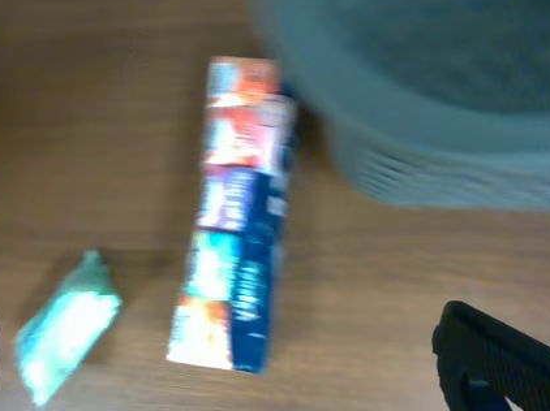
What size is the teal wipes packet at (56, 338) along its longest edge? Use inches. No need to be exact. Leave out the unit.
4

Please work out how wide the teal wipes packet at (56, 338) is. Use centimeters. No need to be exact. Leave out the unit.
5

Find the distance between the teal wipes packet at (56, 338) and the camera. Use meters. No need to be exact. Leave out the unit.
0.36

